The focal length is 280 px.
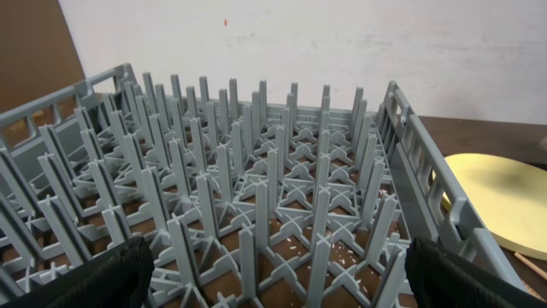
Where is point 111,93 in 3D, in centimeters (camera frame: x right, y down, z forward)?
(-28.2, -10.6, 47.5)

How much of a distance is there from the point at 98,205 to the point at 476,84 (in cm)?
66.7

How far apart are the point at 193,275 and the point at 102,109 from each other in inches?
14.57

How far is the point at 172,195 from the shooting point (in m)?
0.332

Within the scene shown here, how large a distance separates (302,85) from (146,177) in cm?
41.1

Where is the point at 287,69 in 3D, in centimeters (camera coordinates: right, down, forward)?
(2.5, -17.5, 57.0)

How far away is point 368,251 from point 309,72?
1.327ft

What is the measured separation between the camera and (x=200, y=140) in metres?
0.359

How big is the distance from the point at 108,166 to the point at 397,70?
531mm

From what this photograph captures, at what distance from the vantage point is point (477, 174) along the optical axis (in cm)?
39.8

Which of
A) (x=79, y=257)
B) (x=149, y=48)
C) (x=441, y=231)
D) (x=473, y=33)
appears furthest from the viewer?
(x=149, y=48)

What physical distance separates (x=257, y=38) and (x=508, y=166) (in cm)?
47.0

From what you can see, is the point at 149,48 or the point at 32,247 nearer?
the point at 32,247

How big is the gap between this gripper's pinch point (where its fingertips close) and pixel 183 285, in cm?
17.8

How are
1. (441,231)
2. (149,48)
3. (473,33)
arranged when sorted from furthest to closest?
1. (149,48)
2. (473,33)
3. (441,231)

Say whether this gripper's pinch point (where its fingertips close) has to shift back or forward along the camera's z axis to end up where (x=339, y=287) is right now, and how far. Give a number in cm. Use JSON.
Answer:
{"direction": "forward", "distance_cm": 14.6}

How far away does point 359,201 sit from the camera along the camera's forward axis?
0.332 meters

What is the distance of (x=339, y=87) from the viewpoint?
1.888 ft

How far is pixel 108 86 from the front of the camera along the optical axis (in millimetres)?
497

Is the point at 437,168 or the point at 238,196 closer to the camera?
the point at 437,168

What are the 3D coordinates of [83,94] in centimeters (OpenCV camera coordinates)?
(-30.0, -9.5, 43.0)

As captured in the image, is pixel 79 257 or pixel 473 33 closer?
pixel 79 257

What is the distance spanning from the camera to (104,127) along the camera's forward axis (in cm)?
46.4

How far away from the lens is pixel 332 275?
24.9 centimetres

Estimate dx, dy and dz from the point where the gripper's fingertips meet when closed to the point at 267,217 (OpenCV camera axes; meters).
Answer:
(-0.006, 0.023, 0.157)

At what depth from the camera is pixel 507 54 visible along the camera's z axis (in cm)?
50.5

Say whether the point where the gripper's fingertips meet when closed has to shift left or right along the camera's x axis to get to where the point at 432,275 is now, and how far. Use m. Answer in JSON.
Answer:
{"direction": "right", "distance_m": 0.047}
